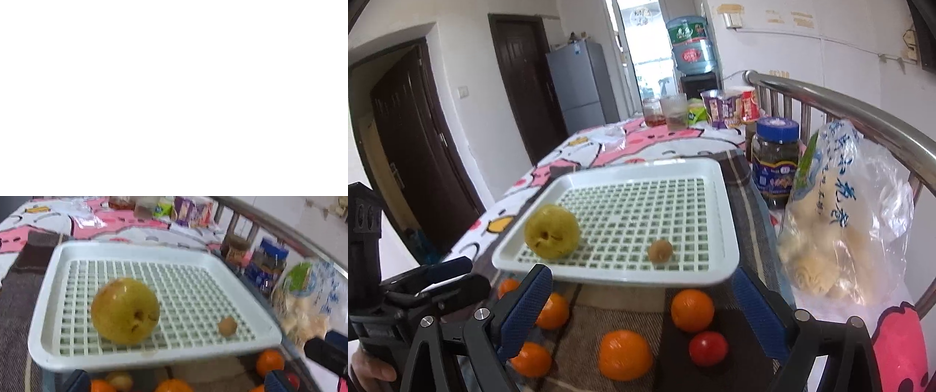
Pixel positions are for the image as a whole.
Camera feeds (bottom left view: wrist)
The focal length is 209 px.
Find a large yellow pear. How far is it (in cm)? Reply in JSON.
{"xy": [126, 315], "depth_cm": 18.8}
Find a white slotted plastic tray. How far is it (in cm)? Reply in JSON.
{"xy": [146, 355], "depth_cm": 18.9}
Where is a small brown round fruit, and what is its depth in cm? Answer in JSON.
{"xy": [228, 327], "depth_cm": 26.9}
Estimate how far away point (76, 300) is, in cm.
25.5
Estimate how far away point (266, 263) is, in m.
0.379
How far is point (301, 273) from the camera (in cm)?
33.7
